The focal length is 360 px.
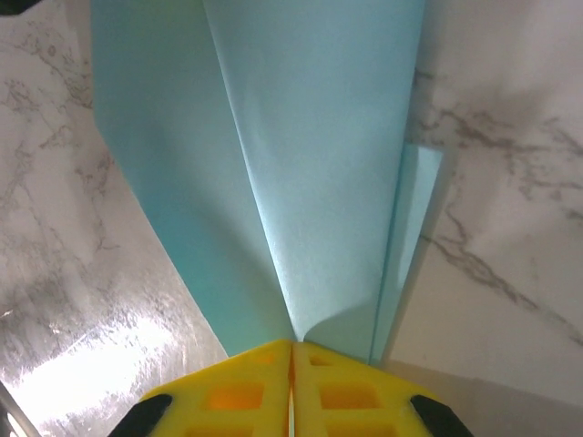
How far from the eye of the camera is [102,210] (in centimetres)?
13.3

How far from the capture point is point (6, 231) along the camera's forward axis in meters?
0.19

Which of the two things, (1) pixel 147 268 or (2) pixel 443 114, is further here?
(1) pixel 147 268

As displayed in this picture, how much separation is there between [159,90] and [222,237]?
0.05 meters

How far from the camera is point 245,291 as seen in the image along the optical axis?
101 millimetres

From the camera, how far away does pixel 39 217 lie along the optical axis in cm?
16.5

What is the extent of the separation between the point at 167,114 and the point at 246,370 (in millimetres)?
75

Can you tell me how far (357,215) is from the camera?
0.08 m

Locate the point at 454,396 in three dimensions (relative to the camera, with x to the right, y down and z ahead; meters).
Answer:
(0.033, 0.036, 0.073)

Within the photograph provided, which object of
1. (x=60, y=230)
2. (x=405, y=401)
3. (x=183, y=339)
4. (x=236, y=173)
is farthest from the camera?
(x=60, y=230)

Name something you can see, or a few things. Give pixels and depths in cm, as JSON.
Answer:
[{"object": "paper", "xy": [310, 137], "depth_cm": 8.1}]

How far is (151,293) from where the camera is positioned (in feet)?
0.41

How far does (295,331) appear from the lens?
0.309 ft

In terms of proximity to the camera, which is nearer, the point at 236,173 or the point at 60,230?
the point at 236,173

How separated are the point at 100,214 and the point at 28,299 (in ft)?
0.34

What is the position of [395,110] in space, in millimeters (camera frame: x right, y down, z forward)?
(20, -21, 69)

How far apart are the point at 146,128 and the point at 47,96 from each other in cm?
6.1

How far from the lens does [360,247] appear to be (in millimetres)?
80
